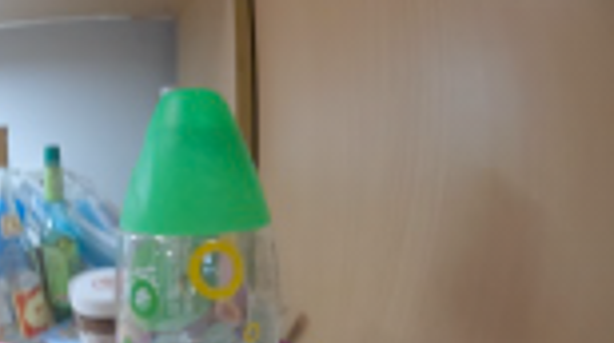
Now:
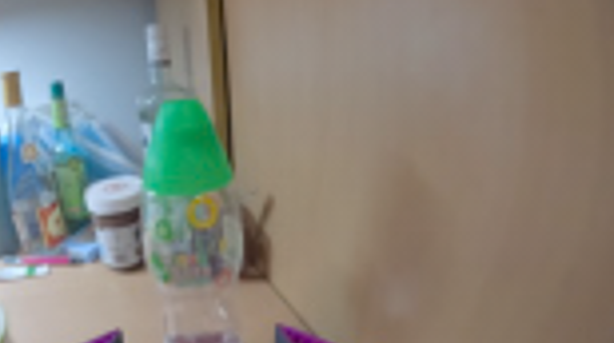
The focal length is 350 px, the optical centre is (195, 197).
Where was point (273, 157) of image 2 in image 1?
[312, 265]
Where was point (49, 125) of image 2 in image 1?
[41, 195]
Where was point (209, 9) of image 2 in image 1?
[238, 70]
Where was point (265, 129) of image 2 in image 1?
[303, 228]
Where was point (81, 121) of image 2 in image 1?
[77, 196]
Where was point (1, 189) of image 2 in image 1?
out of view
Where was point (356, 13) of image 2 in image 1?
[455, 70]
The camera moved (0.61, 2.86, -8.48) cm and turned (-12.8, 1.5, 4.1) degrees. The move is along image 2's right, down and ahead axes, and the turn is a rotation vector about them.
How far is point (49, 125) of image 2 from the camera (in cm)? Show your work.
Match in image 1: (41, 195)
Lens distortion: too large to triangulate
Depth ≈ 49.4 cm
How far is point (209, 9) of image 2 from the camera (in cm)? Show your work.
Match in image 1: (238, 70)
Lens distortion: too large to triangulate
Depth ≈ 37.0 cm
